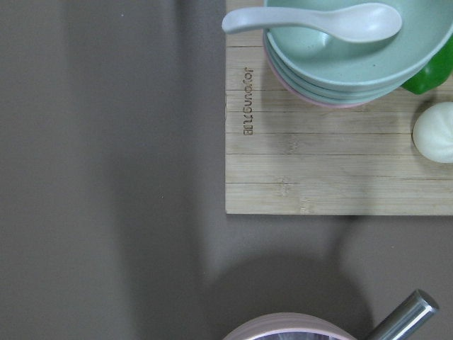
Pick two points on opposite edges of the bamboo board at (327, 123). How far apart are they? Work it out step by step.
True size ≈ 19.5 cm
Edge pixels: (226, 122), (413, 124)
Size in the image = √((413 − 226)² + (124 − 122)²) = 187 px
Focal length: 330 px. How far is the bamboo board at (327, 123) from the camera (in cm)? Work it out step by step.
Depth = focal length × true size ÷ size in the image = 330 × 19.5 ÷ 187 = 34.4 cm
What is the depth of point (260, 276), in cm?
36.4
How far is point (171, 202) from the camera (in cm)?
36.5
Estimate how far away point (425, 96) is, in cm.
33.9
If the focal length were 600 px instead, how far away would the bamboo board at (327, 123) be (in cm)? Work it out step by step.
Depth = focal length × true size ÷ size in the image = 600 × 19.5 ÷ 187 = 62.6 cm
